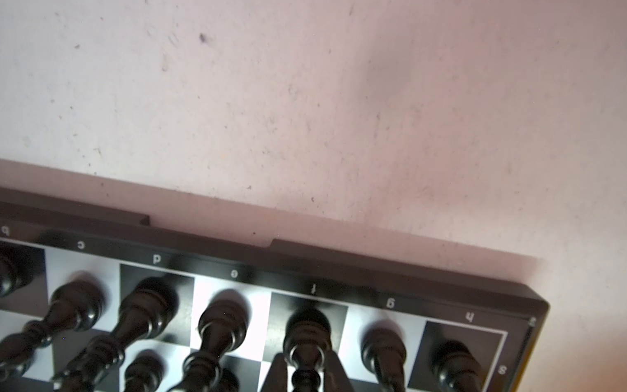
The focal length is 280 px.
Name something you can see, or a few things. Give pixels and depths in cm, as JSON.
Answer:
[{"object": "black bishop", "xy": [306, 332], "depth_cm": 10.5}]

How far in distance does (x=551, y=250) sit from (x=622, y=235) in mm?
28

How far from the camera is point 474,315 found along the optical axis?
111 mm

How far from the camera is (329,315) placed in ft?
0.365

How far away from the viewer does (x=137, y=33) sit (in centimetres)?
10.9

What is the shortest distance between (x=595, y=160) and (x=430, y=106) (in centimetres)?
6.9

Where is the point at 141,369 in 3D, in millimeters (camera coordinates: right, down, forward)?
(-73, 69, 111)

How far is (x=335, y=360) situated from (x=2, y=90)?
167mm

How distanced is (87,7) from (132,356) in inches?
5.37

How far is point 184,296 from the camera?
0.111 metres

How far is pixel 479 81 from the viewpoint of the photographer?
111mm

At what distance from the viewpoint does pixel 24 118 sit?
0.378ft

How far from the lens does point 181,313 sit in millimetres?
112

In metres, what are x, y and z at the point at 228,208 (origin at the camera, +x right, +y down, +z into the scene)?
(-0.038, 0.005, 0.121)

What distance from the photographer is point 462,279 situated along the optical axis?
0.116 metres
